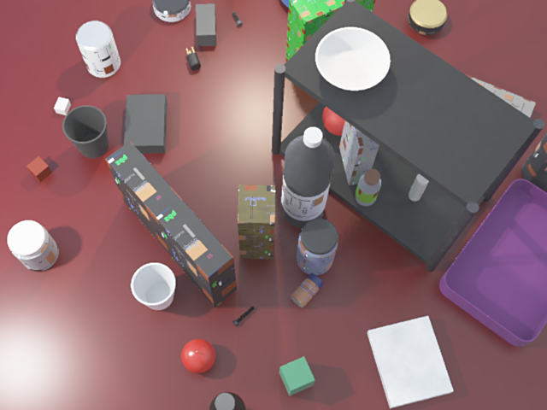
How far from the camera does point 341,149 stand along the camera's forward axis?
1.49m

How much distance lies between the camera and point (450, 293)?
4.510 ft

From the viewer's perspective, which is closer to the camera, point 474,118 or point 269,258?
point 474,118

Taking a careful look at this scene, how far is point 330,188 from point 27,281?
2.054ft

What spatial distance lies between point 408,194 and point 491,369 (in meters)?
0.38

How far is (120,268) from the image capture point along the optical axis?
1.41 m

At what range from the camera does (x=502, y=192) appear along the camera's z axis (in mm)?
1493

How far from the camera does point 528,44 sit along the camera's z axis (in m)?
1.64

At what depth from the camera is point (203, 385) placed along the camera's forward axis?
132.9 cm

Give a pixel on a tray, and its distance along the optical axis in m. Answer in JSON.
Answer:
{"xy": [506, 266], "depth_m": 1.426}

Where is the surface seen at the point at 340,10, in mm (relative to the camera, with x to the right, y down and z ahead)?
(120, -347, 1286)

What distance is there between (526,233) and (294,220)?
1.549 feet

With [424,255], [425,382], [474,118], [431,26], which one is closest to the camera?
[474,118]

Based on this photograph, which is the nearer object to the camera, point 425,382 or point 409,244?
point 425,382

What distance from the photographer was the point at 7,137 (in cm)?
152.1

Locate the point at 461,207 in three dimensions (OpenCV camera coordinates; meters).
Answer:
(0.383, 0.004, 1.461)

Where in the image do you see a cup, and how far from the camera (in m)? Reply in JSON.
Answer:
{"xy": [154, 285], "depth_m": 1.397}

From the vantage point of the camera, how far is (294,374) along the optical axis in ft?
4.20

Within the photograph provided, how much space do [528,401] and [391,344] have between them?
27.1 centimetres
